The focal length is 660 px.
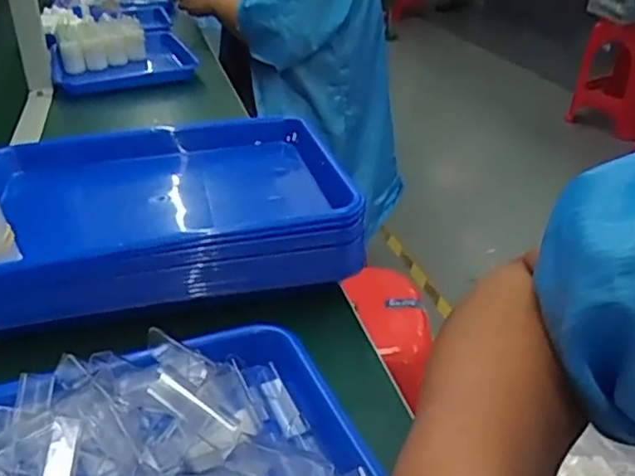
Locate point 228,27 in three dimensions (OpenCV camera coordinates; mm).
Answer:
(-180, -426, 1325)

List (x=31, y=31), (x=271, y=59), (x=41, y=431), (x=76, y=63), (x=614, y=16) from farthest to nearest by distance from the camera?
1. (x=614, y=16)
2. (x=271, y=59)
3. (x=76, y=63)
4. (x=31, y=31)
5. (x=41, y=431)

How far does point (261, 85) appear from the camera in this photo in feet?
4.52

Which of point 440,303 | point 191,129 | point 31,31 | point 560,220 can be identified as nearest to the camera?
point 560,220

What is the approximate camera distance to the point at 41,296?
1.579 ft

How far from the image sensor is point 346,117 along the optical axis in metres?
1.47

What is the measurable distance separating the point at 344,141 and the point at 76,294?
3.493ft

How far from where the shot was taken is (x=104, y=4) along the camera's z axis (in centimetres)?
156.7

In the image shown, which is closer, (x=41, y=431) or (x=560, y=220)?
(x=560, y=220)

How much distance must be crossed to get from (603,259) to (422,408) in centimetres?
9.1

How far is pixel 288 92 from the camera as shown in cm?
139.0

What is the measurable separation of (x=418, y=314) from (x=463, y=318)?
2.628ft

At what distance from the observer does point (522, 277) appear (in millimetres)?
358

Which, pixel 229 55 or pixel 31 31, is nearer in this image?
pixel 31 31

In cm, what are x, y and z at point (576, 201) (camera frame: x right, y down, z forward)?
(11.5, -1.6, 30.1)

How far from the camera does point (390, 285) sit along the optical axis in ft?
3.89

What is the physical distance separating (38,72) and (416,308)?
73.2 centimetres

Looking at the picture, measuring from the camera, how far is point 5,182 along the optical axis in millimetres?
637

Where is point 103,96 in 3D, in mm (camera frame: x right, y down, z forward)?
(-346, -229, 1049)

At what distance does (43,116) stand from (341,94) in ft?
2.10

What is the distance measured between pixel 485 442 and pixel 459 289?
1.66 m

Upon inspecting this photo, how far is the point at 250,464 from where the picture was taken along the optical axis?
0.36 m

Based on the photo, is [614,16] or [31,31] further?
[614,16]
